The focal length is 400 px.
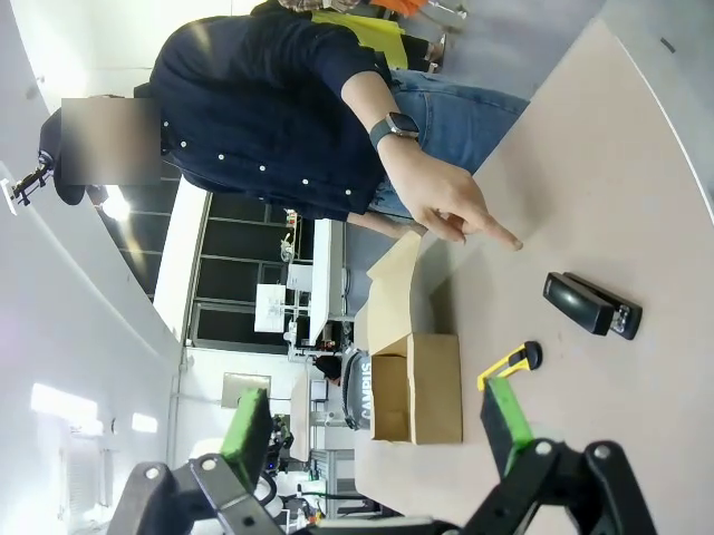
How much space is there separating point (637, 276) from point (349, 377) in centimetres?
83.5

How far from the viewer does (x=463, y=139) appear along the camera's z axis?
0.774 metres

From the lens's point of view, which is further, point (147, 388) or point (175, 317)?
point (175, 317)

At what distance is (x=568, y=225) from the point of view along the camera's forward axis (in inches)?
16.57

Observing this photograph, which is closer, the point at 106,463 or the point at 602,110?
the point at 602,110

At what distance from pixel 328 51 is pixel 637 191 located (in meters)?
0.498

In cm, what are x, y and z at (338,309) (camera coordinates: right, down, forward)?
(-9.9, 17.8, 216.1)

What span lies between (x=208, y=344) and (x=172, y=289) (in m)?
1.107

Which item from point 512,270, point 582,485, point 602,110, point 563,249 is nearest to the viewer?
point 582,485

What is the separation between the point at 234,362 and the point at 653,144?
21.406 ft

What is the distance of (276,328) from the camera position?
5.112 meters

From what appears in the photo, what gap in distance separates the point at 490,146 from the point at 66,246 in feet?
8.926

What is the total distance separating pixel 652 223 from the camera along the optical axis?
0.300 meters

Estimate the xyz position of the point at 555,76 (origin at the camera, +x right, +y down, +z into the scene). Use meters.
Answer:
(0.259, -0.261, 0.436)

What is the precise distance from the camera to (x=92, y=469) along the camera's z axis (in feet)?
8.383

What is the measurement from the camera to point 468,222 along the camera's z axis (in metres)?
0.468

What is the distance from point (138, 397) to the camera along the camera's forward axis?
3981 millimetres

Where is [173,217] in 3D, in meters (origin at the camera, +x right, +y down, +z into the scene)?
(-3.259, -1.038, 6.604)

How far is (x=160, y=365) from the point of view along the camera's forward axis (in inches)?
192.13

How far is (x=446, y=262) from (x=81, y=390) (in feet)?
10.076

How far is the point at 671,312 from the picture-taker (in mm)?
272

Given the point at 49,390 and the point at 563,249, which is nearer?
the point at 563,249

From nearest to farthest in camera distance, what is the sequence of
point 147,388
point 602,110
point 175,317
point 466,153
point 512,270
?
point 602,110
point 512,270
point 466,153
point 147,388
point 175,317
